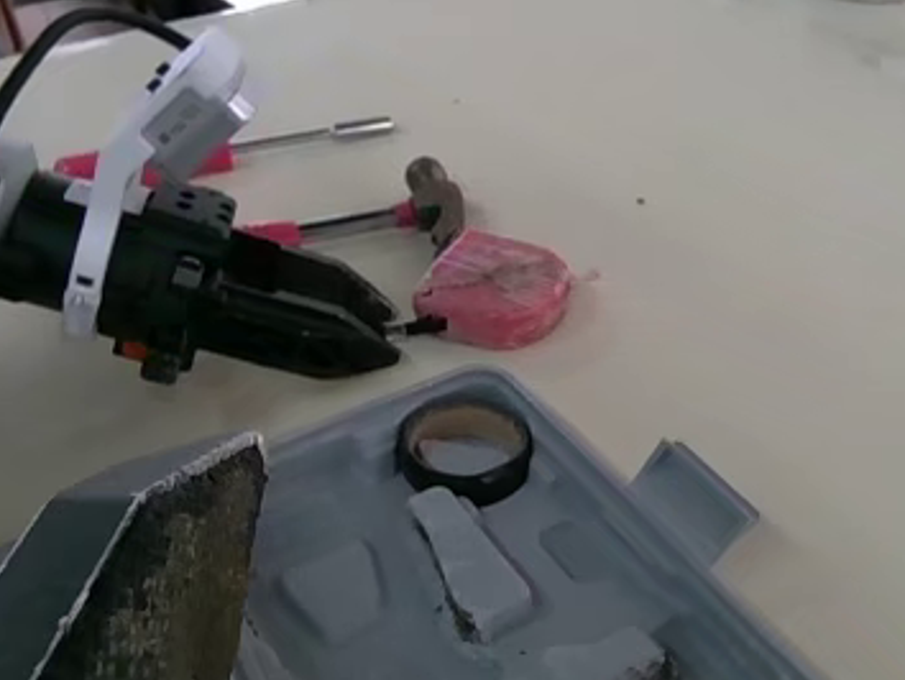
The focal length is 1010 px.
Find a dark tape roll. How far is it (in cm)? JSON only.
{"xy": [458, 417], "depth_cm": 33.7}
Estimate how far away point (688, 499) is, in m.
0.292
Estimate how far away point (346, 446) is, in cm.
32.6
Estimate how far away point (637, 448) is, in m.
0.337
